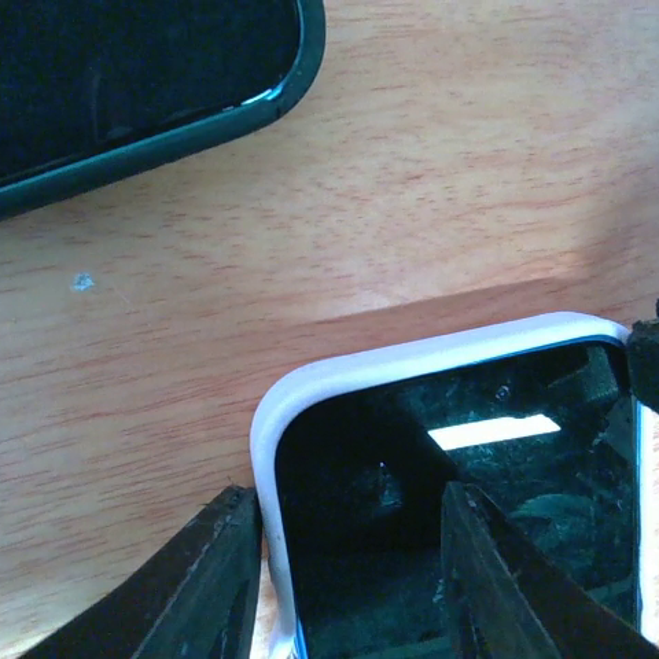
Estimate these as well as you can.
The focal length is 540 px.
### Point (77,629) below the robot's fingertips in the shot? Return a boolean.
True.

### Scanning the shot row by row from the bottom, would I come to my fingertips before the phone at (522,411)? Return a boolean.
True.

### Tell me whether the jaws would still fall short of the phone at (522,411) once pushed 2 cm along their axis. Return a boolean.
false

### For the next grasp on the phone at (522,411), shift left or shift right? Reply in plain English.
With the gripper as reference, the phone at (522,411) sits to the right.

